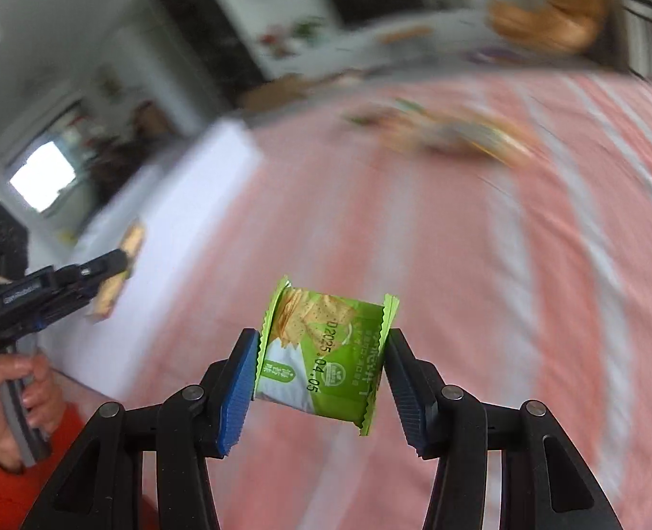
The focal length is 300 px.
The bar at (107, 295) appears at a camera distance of 22.9 centimeters.
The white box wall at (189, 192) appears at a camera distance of 38.7 centimeters.
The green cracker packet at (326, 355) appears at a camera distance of 9.8 centimeters.
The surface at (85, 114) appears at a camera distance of 339.3 centimeters.
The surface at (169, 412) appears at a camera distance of 6.1 centimeters.
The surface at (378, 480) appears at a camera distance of 14.1 centimeters.
